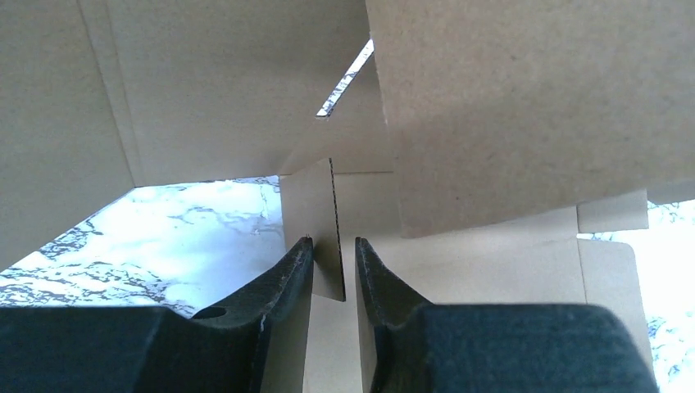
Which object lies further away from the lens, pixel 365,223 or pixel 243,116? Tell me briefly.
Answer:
Of pixel 365,223 and pixel 243,116, the one farther from the camera is pixel 365,223.
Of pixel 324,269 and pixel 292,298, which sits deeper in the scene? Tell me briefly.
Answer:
Comparing pixel 292,298 and pixel 324,269, the more distant object is pixel 324,269.
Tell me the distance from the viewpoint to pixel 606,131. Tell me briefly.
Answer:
The distance from the camera to pixel 606,131 is 40 millimetres.
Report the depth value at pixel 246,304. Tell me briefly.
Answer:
The camera is separated from pixel 246,304 by 80 millimetres.
